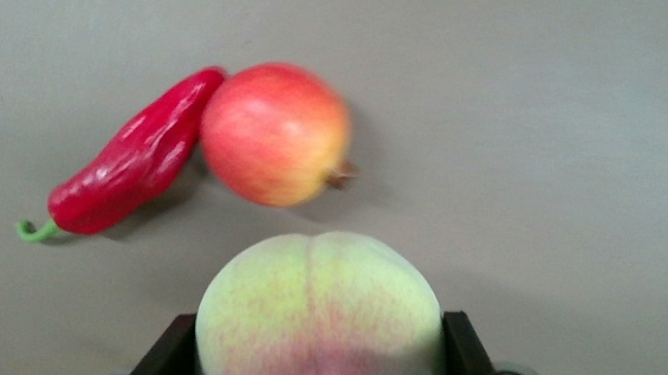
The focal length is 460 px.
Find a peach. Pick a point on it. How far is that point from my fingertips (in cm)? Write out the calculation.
Where the fingertips would meet: at (322, 324), depth ≈ 16.4 cm
Peach: at (319, 336), depth ≈ 12.1 cm
Forward = object depth − fingertip depth = 12.1 − 16.4 = -4.3 cm
Right of the fingertips ≈ 0.2 cm
Down from the fingertips ≈ -1.3 cm
Distance = √(forward² + right² + down²) = √((-4.3)² + 0.2² + (-1.3)²) = 4.5 cm
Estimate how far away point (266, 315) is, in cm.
12.4
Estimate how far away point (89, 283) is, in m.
0.300
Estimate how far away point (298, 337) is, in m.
0.120
